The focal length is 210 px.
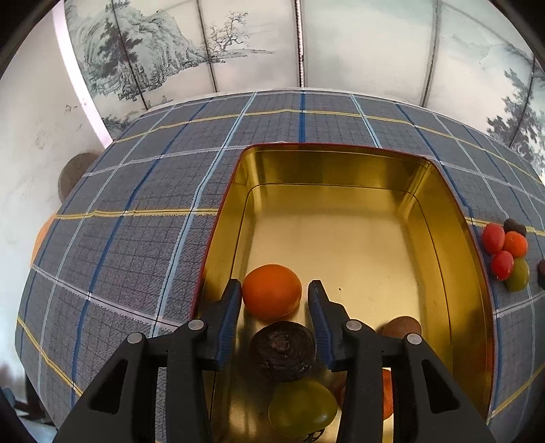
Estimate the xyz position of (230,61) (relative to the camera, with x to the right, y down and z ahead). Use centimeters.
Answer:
(-18.8, -74.4, 68.3)

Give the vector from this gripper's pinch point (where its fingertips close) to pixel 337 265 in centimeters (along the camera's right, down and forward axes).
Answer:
(4.8, -0.8, 1.9)

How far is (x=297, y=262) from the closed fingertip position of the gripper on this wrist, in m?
0.032

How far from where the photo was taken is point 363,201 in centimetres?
18.2

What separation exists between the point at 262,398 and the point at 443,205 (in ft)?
0.648

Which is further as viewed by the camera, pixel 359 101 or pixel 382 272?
pixel 359 101

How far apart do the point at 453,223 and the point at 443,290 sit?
2.18 inches

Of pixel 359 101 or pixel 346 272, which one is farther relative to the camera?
pixel 359 101

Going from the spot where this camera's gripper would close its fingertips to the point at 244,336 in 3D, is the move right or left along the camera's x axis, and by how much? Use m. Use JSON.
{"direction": "left", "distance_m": 0.019}

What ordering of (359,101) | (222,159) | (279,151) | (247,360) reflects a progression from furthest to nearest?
(359,101), (222,159), (279,151), (247,360)

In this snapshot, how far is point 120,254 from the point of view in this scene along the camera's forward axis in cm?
17.4

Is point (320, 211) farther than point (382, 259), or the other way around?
point (320, 211)

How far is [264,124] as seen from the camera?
0.285 meters

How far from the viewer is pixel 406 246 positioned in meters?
0.152

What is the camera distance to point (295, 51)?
1.762 feet

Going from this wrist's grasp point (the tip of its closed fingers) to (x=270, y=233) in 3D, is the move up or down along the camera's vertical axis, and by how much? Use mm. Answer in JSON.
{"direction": "up", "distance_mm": 32}

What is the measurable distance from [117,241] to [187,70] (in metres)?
1.035

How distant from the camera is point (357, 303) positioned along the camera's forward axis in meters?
0.132

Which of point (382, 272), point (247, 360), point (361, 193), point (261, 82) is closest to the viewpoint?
point (247, 360)

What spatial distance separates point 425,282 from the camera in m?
0.132

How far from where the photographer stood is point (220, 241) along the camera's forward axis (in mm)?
125

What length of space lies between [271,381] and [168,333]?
0.083 meters

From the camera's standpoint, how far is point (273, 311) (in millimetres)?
107

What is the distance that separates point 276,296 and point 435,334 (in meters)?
0.128

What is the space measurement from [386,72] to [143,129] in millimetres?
786

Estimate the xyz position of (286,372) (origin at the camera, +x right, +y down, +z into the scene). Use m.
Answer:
(0.007, 0.073, 0.090)

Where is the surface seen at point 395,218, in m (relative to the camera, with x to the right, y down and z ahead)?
(0.112, -0.011, 0.169)
